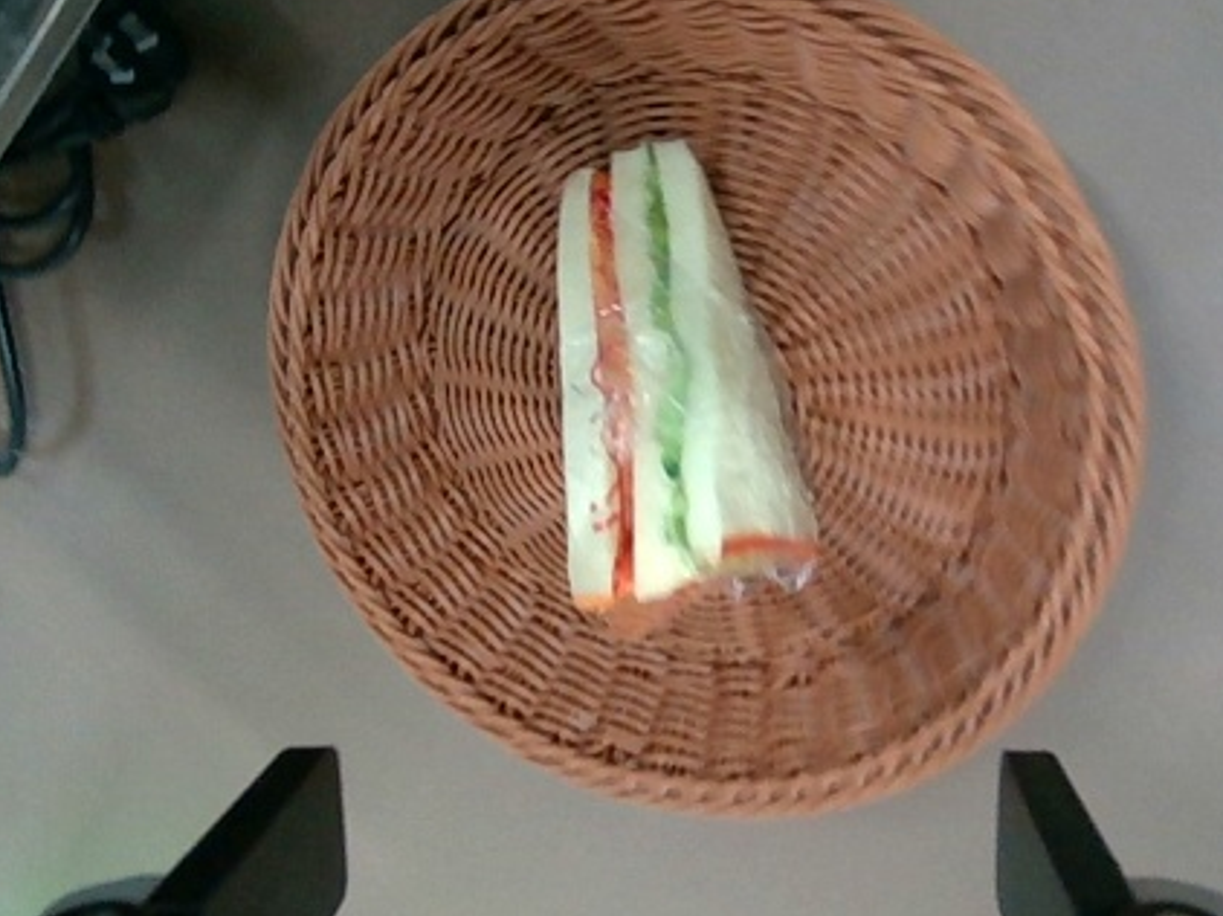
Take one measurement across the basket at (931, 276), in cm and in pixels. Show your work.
Real size ~ 28.9 cm
Opposite edges: (273, 379), (1140, 379)
Apparent size = 1140 - 273 = 867 px
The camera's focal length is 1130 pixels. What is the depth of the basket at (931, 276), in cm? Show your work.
Distance from the camera = focal length * real size / apparent size = 1130 * 28.9 / 867 = 37.7 cm
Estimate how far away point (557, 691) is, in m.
0.42
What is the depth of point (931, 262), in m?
0.37
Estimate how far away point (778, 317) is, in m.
0.38
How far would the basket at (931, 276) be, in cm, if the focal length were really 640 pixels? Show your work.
Distance from the camera = focal length * real size / apparent size = 640 * 28.9 / 867 = 21.3 cm
